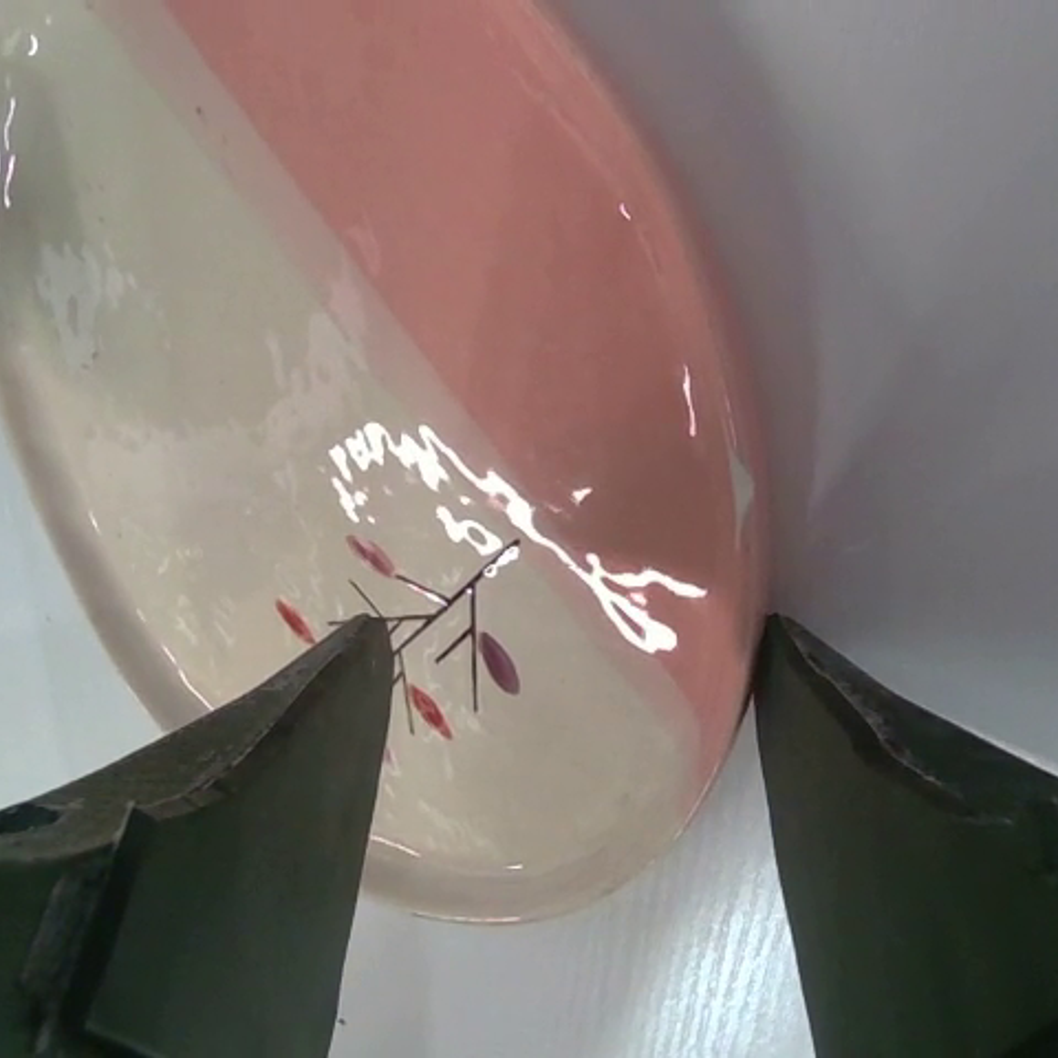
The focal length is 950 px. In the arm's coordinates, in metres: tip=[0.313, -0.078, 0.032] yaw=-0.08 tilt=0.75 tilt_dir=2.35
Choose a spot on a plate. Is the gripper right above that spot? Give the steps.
Plate: pixel (355, 336)
Going straight down, the gripper lands at: (621, 599)
Error right in the picture ~ -0.057 m
Error up in the picture ~ 0.038 m
Picture right, in the arm's axes = (cos(yaw), sin(yaw)) = (cos(-0.08), sin(-0.08)) = (0.997, -0.080)
Picture up, in the arm's axes = (-sin(yaw), cos(yaw)) = (0.080, 0.997)
Move = error right * picture right + error up * picture up = -0.057 * (0.997, -0.080) + 0.038 * (0.080, 0.997) = (-0.054, 0.042) m
Target = tip + move = (0.313, -0.078) + (-0.054, 0.042) = (0.259, -0.036) m
Length of the move = sqrt((-0.054)**2 + 0.042**2) = 0.068 m
Lined up (within 0.02 m)? 0.068 >= 0.02, so no
